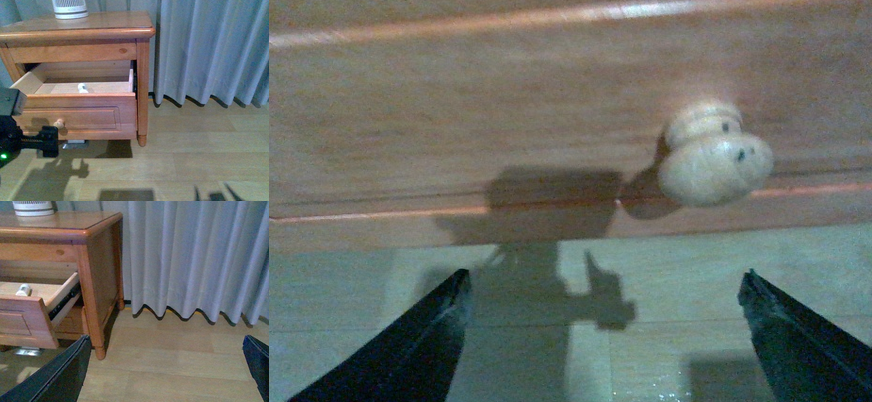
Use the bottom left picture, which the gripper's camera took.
Sideways move to line up with the drawer at (26, 314), please.
(1) right 269 mm
(2) left 269 mm
Answer: (2)
Advance the TCP 100 mm along its approach direction: would it remain short of the drawer at (26, 314)?
(1) Yes
(2) No
Answer: (1)
